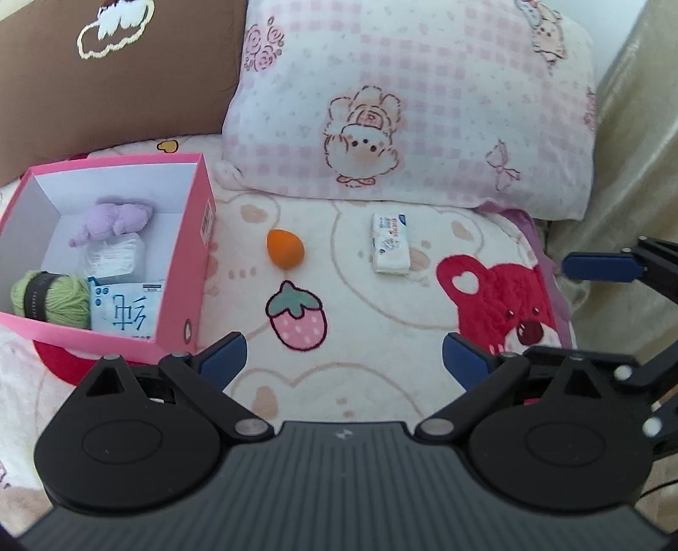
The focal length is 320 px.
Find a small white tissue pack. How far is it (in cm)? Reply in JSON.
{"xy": [391, 244], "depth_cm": 38.8}
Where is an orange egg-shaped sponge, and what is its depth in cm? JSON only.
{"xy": [285, 248], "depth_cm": 35.1}
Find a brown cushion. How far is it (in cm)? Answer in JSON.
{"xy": [115, 76], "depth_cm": 31.5}
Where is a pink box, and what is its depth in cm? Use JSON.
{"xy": [180, 271], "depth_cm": 25.8}
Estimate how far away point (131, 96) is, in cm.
34.9
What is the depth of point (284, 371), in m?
0.31
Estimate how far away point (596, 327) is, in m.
0.55
